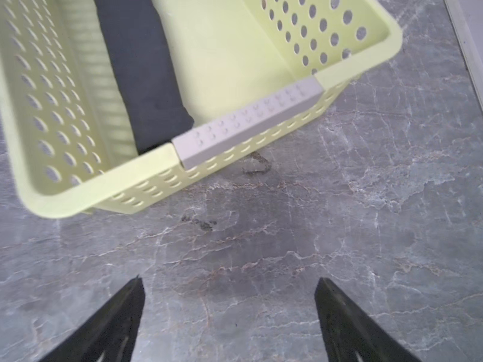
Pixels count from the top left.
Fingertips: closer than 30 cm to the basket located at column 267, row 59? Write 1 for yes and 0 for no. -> 1
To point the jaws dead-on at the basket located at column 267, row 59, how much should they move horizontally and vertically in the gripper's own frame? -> right: 4.2 cm, up: 9.2 cm
